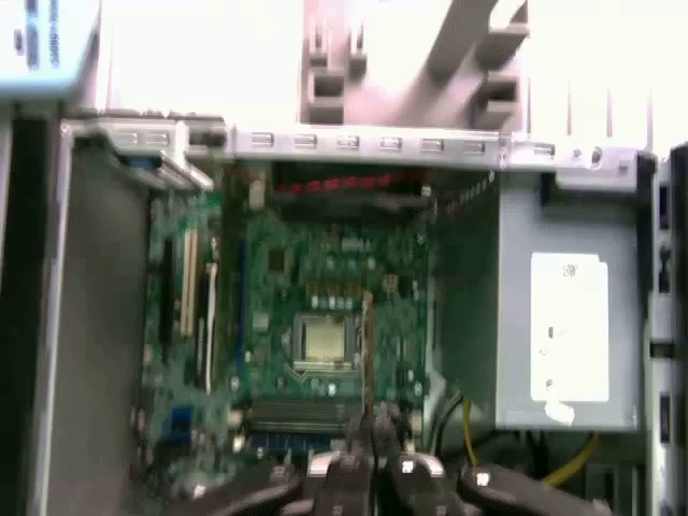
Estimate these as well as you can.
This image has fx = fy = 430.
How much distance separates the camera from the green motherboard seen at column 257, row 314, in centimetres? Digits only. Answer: 36.7
